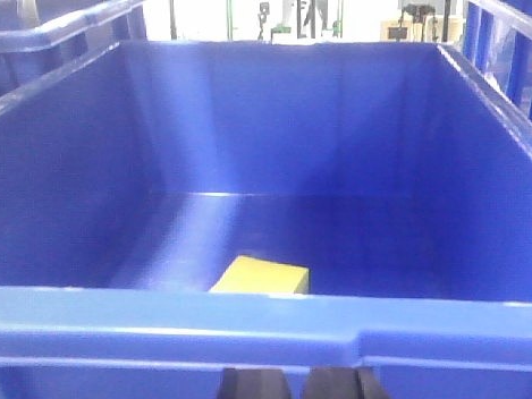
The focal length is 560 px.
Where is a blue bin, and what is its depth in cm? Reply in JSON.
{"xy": [297, 329], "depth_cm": 17.7}
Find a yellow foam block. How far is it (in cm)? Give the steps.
Location: (263, 276)
Opposite edges: (223, 273), (310, 275)
Size in pixels = sqrt((310 - 223)**2 + (275 - 273)**2) = 87 px
Real size ~ 6.4 cm
Distance = focal length * real size / size in pixels = 560 * 6.4 / 87 = 41.2 cm
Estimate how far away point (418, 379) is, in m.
0.194
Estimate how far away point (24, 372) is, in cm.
19.8
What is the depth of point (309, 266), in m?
0.518
